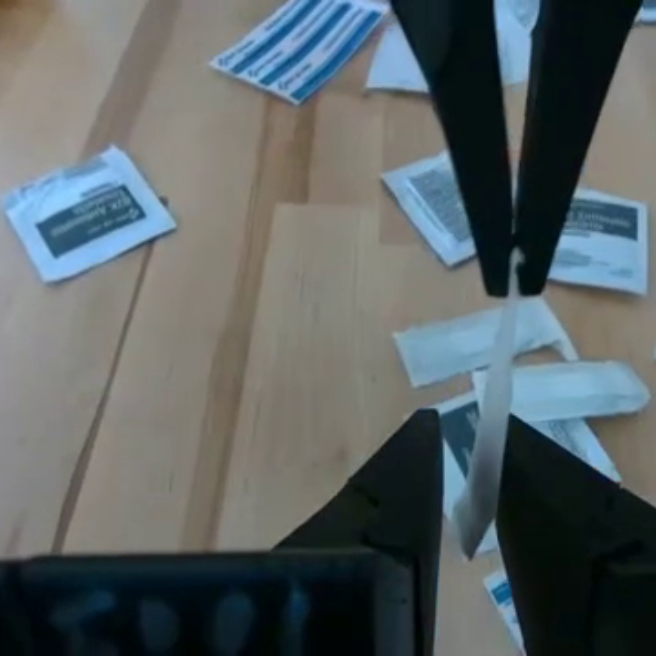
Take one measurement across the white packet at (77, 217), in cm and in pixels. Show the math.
Physical size ≈ 5.1 cm
Edge pixels: (22, 243), (148, 185)
Size in the image = √((148 - 22)² + (243 - 185)²) = 139 px
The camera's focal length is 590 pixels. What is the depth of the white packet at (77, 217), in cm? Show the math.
Depth = focal length · physical size / size in the image = 590 · 5.1 / 139 = 21.6 cm
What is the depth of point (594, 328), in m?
0.22
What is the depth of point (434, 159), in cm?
26.2
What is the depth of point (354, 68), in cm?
29.5
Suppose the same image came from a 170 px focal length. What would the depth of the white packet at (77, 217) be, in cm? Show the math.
Depth = focal length · physical size / size in the image = 170 · 5.1 / 139 = 6.2 cm
